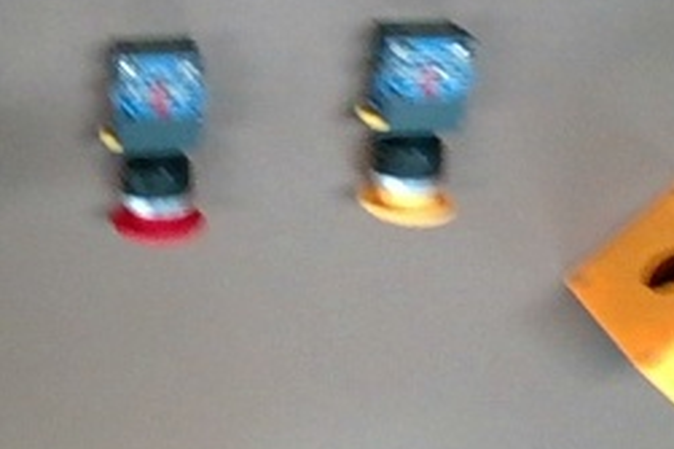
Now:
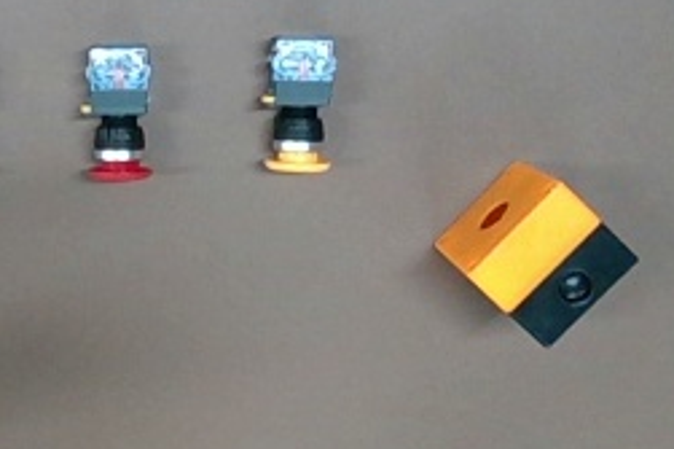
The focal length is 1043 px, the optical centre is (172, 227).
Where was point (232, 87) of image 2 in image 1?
[313, 89]
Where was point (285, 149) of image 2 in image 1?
[390, 188]
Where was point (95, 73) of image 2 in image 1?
[123, 94]
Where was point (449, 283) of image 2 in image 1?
[586, 335]
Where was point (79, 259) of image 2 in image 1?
[96, 319]
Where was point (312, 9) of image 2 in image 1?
out of view
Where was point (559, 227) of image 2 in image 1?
out of view
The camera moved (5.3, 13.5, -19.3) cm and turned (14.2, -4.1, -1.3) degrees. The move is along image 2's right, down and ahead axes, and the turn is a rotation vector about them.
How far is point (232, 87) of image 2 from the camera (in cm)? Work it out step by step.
Same point in image 1: (313, 89)
Lens distortion: small
With the camera's turn undone = (313, 89) rotated by (-14.2, 4.1, 1.3) degrees = (390, 353)
Disparity in y = 353 - 87 = 266 px
Pixels from centre = 353 - 227 = 126 px
Depth = (focal length * move down - pixels from centre * move ahead) / disparity = (1043 * 13.5 - 126 * (-19.3)) / 266 = (14080.5 - (-2431.8)) / 266 = 16512.3 / 266 = 62.1 cm
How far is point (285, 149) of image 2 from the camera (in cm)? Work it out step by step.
Same point in image 1: (390, 188)
Lens distortion: small
With the camera's turn undone = (390, 188) rotated by (-14.2, 4.1, 1.3) degrees = (473, 458)
Disparity in y = 458 - 149 = 309 px
Pixels from centre = 458 - 227 = 231 px
Depth = (focal length * move down - pixels from centre * move ahead) / disparity = (1043 * 13.5 - 231 * (-19.3)) / 309 = (14080.5 - (-4458.3)) / 309 = 18538.8 / 309 = 60.0 cm
